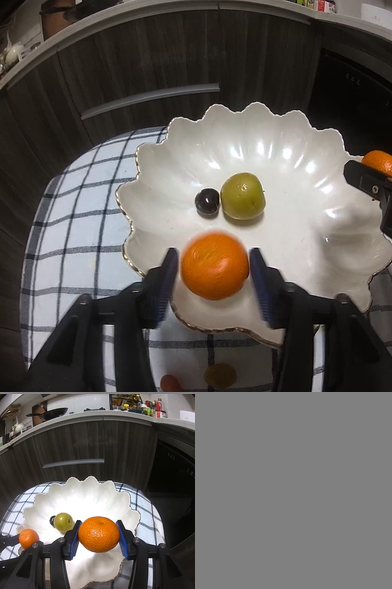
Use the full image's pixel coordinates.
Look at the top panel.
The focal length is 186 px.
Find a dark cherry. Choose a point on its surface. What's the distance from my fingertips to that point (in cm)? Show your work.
Where the fingertips would meet: pixel (212, 253), depth ≈ 13.1 cm
Dark cherry: pixel (206, 201), depth ≈ 19.2 cm
Ahead = object depth − fingertip depth = 19.2 − 13.1 = 6.1 cm
Right of the fingertips ≈ -0.6 cm
Down from the fingertips ≈ -3.8 cm
Distance = √(ahead² + right² + down²) = √(6.1² + (-0.6)² + (-3.8)²) = 7.2 cm
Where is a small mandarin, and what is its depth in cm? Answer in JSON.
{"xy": [215, 266], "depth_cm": 8.9}
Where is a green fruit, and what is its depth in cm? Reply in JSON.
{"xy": [243, 195], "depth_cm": 17.0}
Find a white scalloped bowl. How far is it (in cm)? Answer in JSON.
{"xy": [294, 141], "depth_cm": 23.8}
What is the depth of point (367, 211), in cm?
15.7
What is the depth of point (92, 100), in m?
0.530
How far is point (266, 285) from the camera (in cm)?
7.5
